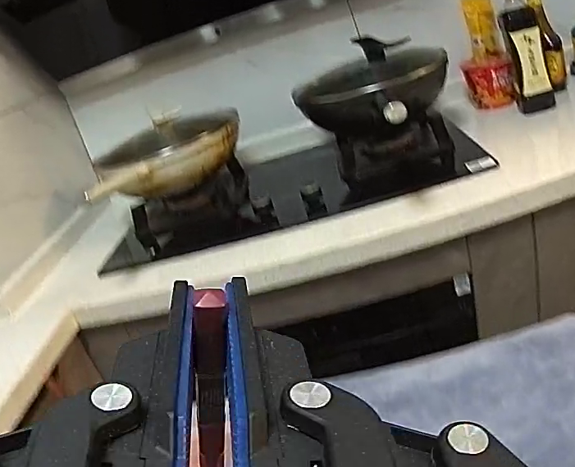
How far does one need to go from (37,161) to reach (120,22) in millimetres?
381

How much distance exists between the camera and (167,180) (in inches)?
36.10

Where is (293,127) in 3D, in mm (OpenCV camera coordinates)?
(17, -271, 1288)

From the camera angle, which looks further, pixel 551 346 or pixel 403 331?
pixel 403 331

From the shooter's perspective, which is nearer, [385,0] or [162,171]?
[162,171]

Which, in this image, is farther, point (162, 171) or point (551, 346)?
point (162, 171)

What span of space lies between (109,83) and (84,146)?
195mm

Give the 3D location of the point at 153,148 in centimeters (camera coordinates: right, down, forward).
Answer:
(-24.9, -15.8, 92.0)

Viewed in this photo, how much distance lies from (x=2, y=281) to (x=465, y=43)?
47.40 inches

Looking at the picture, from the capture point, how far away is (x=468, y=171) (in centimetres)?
83.4

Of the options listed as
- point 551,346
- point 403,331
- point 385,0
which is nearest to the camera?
point 551,346

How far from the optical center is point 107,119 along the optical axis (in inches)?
50.61

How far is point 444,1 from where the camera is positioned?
1145 mm

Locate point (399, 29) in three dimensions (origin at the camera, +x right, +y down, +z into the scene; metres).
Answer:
(0.292, -0.499, 1.178)

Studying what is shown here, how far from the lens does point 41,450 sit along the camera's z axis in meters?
0.06

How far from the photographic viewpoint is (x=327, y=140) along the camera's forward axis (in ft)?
4.12

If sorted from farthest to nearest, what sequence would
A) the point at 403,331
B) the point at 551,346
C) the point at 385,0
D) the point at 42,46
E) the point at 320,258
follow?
the point at 385,0, the point at 42,46, the point at 403,331, the point at 320,258, the point at 551,346

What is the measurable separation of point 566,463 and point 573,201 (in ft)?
1.63

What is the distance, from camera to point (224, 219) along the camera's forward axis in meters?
0.99

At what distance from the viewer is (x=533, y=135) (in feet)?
2.88

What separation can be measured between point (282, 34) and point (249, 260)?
0.66m

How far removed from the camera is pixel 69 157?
4.004ft

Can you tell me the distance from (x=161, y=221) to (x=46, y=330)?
35.3 centimetres
